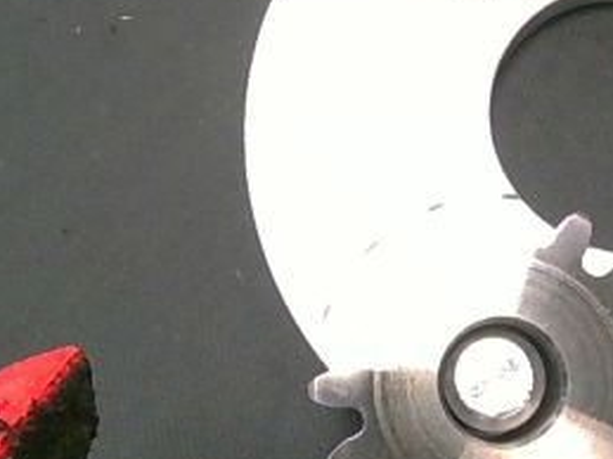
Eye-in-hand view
What distance is the larger bevelled steel gear at (500, 398) from the camera at (millimetres)? Roughly is fine. Format: JSON Answer: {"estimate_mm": 122}
what is distance between the larger bevelled steel gear at (500, 398) and the point at (476, 39)
Use millimetres. Roughly is fine. Format: JSON Answer: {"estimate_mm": 69}
Less than 64 millimeters from the camera: is that where the point at (476, 39) is? Format: JSON Answer: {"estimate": false}
Is the distance from the camera to the point at (197, 100) smaller than the distance from the camera to the point at (370, 379)? Format: JSON Answer: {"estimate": false}
